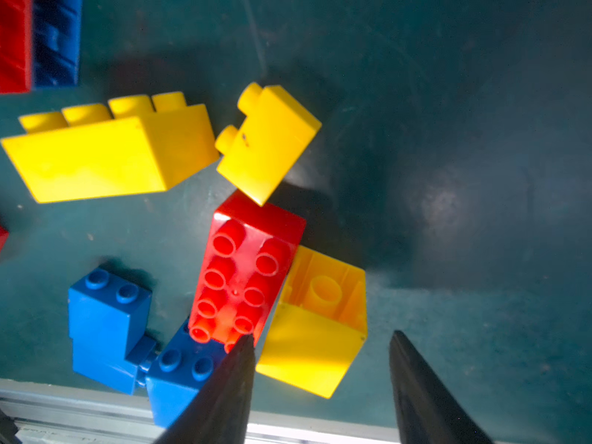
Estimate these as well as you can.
Query: If the small yellow brick at 267,141 tows the yellow oblong brick at 113,154 behind it, which way is the pair heading in the image, right or left?
Result: right
Query: In image terms, which way, right or left, should the gripper shift to go from the yellow oblong brick at 113,154 over to the small yellow brick at 267,141?
Result: right
